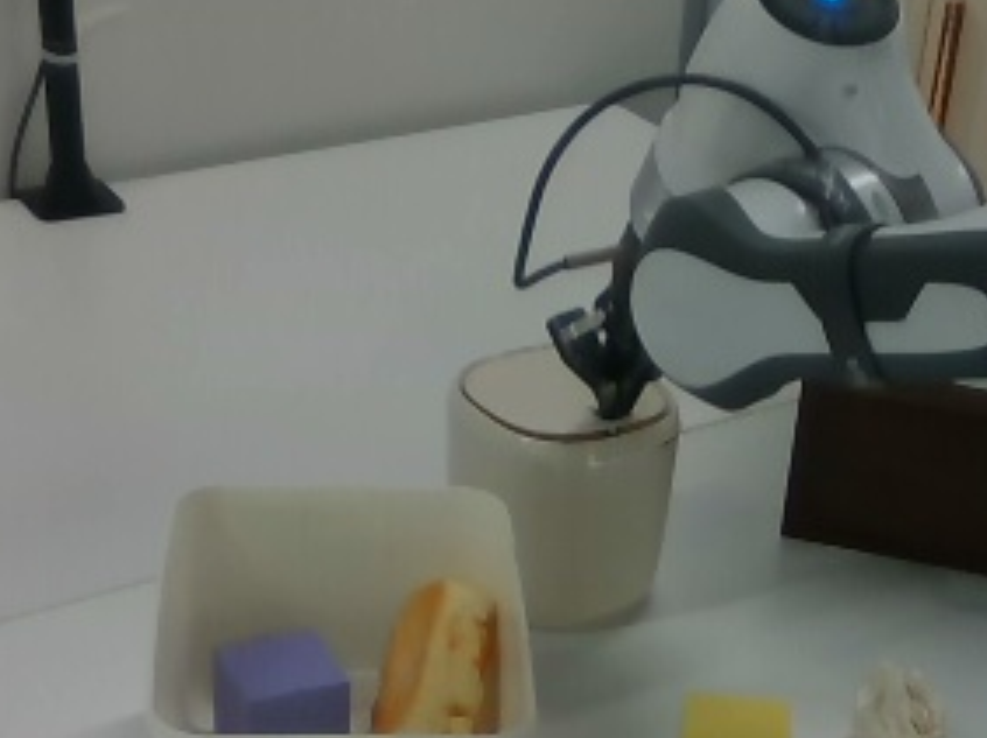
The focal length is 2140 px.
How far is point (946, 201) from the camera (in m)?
0.983
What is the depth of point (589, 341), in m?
1.189
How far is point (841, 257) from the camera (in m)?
0.878
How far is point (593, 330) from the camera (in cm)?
117.9
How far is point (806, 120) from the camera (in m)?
0.988
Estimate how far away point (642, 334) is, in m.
0.975
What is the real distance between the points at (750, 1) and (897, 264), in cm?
18.5
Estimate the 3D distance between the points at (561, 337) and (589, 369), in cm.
3.2
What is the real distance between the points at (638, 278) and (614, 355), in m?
0.272
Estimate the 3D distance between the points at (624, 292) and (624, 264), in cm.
1.6
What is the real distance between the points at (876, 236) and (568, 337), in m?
0.333
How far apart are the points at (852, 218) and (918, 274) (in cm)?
11.7
